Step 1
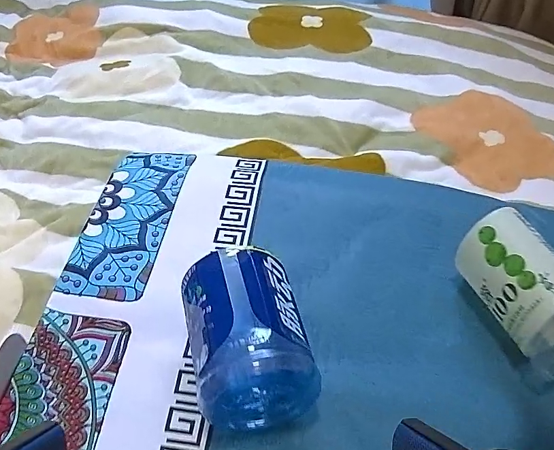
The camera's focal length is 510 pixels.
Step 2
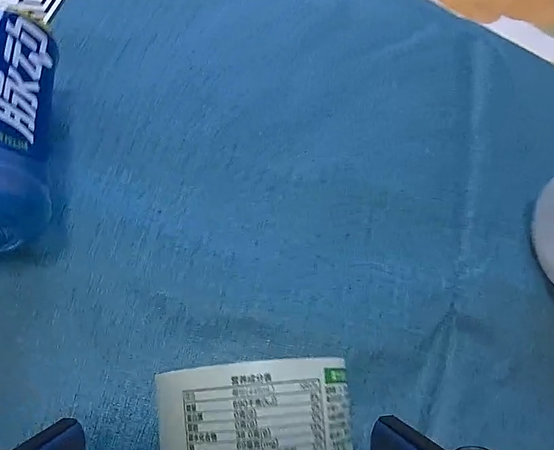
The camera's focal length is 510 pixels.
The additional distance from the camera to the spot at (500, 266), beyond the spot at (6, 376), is 5 centimeters.
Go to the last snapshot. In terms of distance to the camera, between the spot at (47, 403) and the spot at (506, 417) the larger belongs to the spot at (506, 417).
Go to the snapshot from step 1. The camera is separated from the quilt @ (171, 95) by 85 centimeters.
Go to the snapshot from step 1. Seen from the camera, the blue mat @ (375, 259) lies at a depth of 37 centimeters.
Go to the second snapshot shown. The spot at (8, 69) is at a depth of 16 centimeters.
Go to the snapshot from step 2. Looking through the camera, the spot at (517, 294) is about 22 centimeters away.
